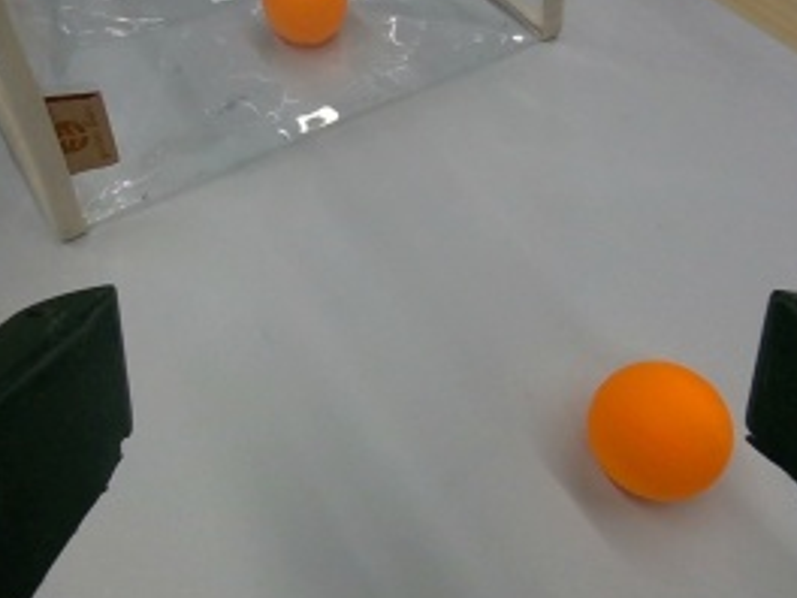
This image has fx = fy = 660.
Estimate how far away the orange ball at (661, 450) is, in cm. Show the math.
Real size ~ 3.8 cm
Edge pixels: (661, 363), (661, 499)
Size in pixels = 499 - 363 = 136 px
Distance = focal length * real size / size in pixels = 660 * 3.8 / 136 = 18.4 cm
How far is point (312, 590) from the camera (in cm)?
18.3
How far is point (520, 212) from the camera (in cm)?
26.4
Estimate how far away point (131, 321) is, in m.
0.231
